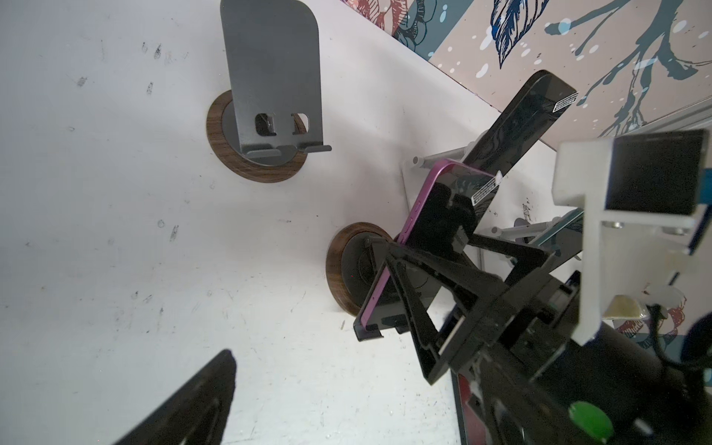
Only counting the approach direction, the purple phone is forward of the fingertip plane by 10.1 centimeters.
To aim the arm at the purple phone, jog it 7.6 centimeters right and 3.2 centimeters up.
